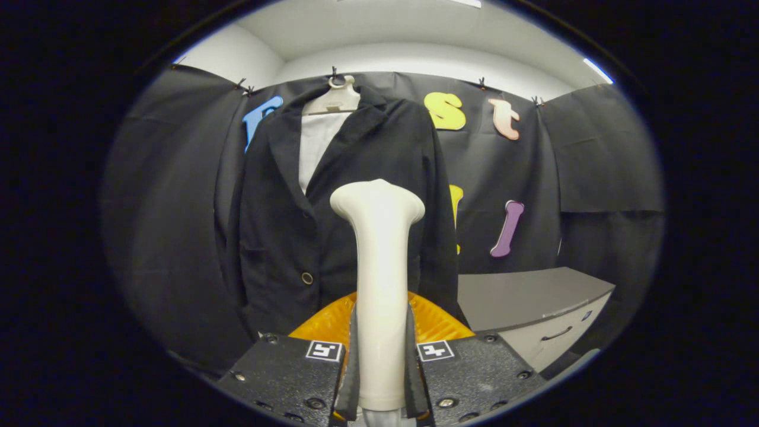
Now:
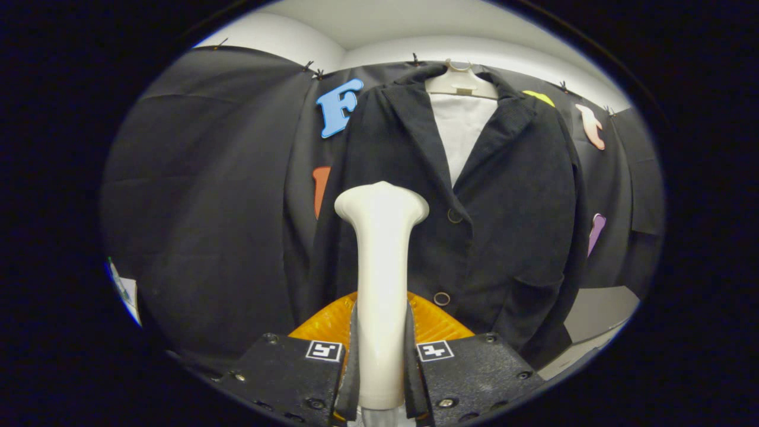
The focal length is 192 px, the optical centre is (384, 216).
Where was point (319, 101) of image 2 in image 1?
[245, 118]
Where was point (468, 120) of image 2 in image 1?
[326, 135]
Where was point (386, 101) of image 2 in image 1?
[267, 130]
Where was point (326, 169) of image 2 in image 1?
hidden
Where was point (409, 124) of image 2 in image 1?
[275, 149]
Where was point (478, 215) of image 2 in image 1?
[321, 210]
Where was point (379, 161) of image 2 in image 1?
[258, 178]
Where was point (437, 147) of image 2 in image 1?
[290, 164]
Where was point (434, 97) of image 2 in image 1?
[305, 119]
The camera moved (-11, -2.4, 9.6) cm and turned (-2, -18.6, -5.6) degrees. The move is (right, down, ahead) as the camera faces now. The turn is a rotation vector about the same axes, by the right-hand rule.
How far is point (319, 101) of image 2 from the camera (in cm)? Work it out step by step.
Same point in image 1: (245, 118)
Lens distortion: too large to triangulate
Estimated depth ~ 70.8 cm
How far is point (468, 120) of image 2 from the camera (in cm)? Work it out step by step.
Same point in image 1: (326, 135)
Lens distortion: too large to triangulate
Estimated depth ~ 22.3 cm
